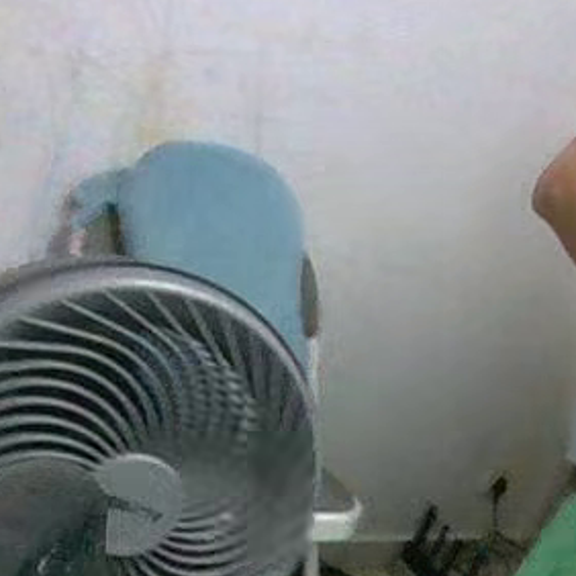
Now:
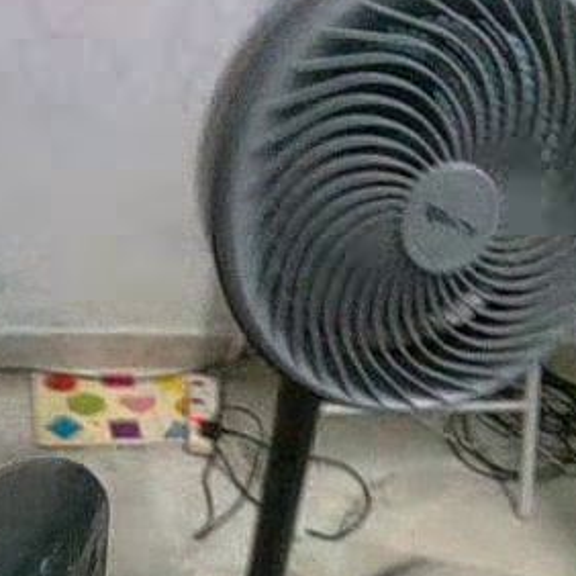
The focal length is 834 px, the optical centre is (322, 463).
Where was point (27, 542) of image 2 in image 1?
on the gripper
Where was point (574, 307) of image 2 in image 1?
[272, 574]
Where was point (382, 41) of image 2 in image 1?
[44, 350]
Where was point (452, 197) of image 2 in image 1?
[130, 486]
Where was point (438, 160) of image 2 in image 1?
[114, 452]
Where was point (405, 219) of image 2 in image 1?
hidden
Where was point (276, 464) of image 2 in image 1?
out of view
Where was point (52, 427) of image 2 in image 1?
out of view
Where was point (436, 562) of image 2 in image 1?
out of view
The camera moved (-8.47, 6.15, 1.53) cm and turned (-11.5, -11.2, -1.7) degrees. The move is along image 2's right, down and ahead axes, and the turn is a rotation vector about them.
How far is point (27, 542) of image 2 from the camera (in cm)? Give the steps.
Same point in image 1: it moves with the camera, so can't triangulate
Depth by eye ~ 7.7 cm
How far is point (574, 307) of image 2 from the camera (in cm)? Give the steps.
Same point in image 1: (272, 574)
Lens distortion: small
Without the rotation = (272, 574) rotated by (11.5, 11.2, 1.7) degrees = (435, 406)
Parallax in x = 435 - 574 = -139 px
Pixels from centre = 435 - 322 = 113 px
Depth = (focal length * move right - pixels from centre * move ahead) / parallax = (834 * (-8.47) - 113 * 1.53) / (-139) = (-7063.98 - 172.89) / (-139) = -7236.87 / (-139) = 52.1 cm
